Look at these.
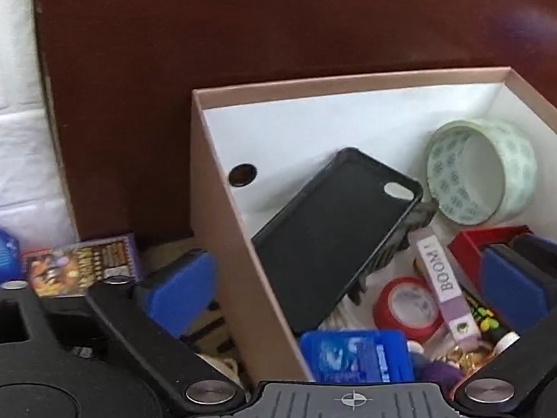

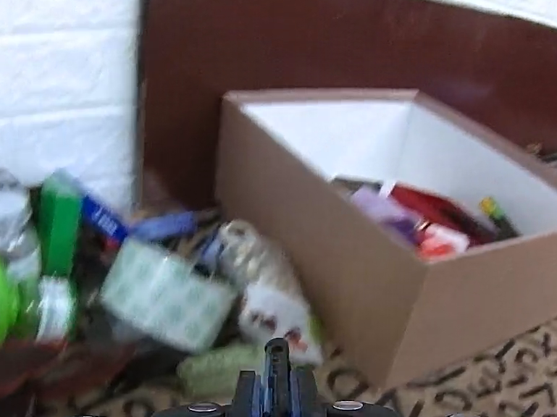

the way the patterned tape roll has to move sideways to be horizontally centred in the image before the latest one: left.
